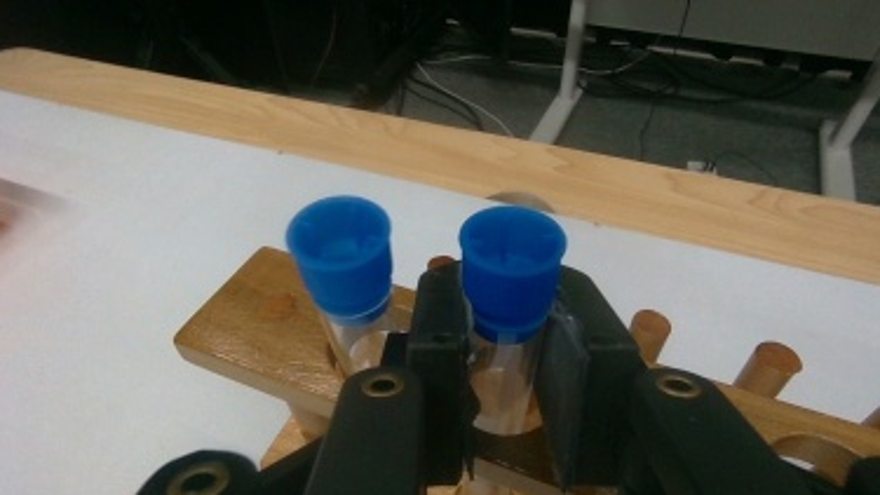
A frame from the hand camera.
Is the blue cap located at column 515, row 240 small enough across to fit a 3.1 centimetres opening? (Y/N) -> Y
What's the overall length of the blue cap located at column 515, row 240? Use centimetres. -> I'd say 2.0 centimetres.
